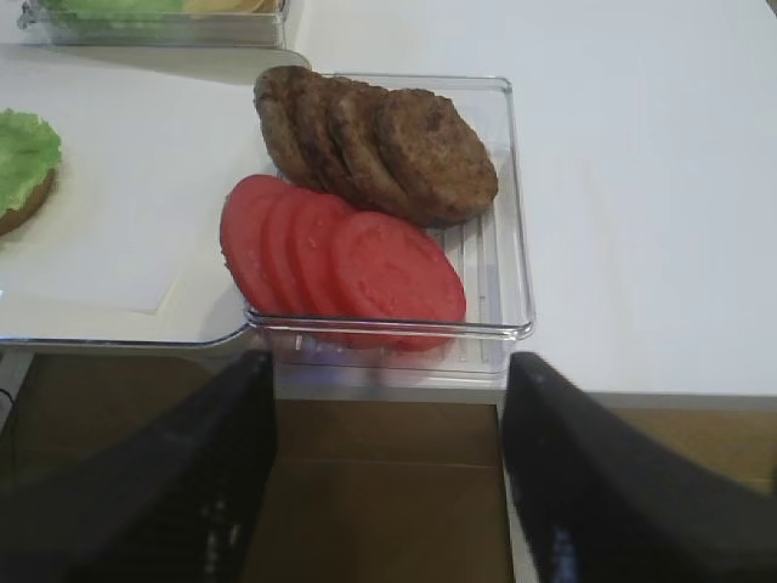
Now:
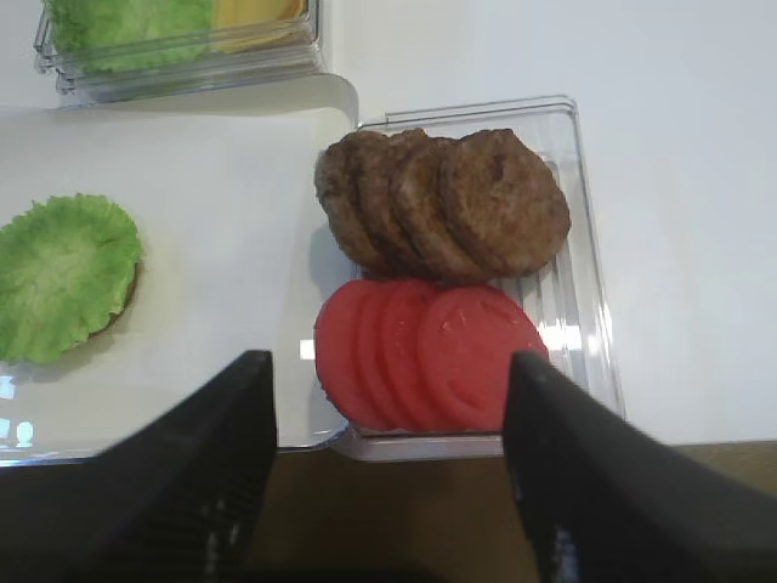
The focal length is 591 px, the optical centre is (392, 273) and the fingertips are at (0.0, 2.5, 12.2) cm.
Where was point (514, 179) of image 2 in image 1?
[448, 137]
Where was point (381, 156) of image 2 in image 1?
[324, 83]
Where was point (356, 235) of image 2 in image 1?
[287, 140]
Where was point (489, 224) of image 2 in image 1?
[420, 156]
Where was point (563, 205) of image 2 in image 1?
[493, 173]
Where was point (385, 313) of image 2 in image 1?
[302, 211]
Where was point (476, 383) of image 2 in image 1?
[387, 293]
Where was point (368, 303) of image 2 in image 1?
[285, 198]
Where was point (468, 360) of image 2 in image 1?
[382, 273]
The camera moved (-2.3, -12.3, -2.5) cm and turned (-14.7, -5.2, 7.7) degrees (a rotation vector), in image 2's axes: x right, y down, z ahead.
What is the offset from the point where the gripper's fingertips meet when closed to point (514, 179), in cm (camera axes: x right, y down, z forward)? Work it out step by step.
Match in image 1: (448, 137)
Lens distortion: small
Corrected for the turn = (448, 137) rotated by (14.7, 5.2, -7.7) degrees = (479, -51)
Parallax in y = -51 − 179 = -230 px
Pixels from centre = -51 − 273 = -324 px
Depth = (focal length × move down − pixels from centre × move ahead) ÷ parallax = (591 × (-12.3) − (-324) × (-2.5)) ÷ (-230) = (-7269.3 − 810) ÷ (-230) = -8079.3 ÷ (-230) = 35.1 cm
Right of the camera = (x − centre x) × depth ÷ focal length = (514 − 392) × 35.1 ÷ 591 = 7.2 cm
Down from the camera = (y − centre y) × depth ÷ focal length = (179 − 273) × 35.1 ÷ 591 = -5.6 cm
Offset = (right, down, depth) − fingertips = (7.2, -5.6, 35.1) − (0.0, 2.5, 12.2) = (7.2, -8.1, 22.9) cm
If I closed now, would that point be between the fingertips? no
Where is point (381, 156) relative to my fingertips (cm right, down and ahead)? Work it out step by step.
Match in image 1: (324, 83)
Lens distortion: small
Corrected for the turn = (324, 83) rotated by (14.7, 5.2, -7.7) degrees = (334, -92)
Parallax in y = -92 − 156 = -248 px
Pixels from centre = -92 − 273 = -365 px
Depth = (focal length × move down − pixels from centre × move ahead) ÷ parallax = (591 × (-12.3) − (-365) × (-2.5)) ÷ (-248) = (-7269.3 − 912.5) ÷ (-248) = -8181.8 ÷ (-248) = 33.0 cm
Right of the camera = (x − centre x) × depth ÷ focal length = (381 − 392) × 33.0 ÷ 591 = -0.6 cm
Down from the camera = (y − centre y) × depth ÷ focal length = (156 − 273) × 33.0 ÷ 591 = -6.5 cm
Offset = (right, down, depth) − fingertips = (-0.6, -6.5, 33.0) − (0.0, 2.5, 12.2) = (-0.6, -9.0, 20.8) cm
If I closed now, would that point be between the fingertips? no
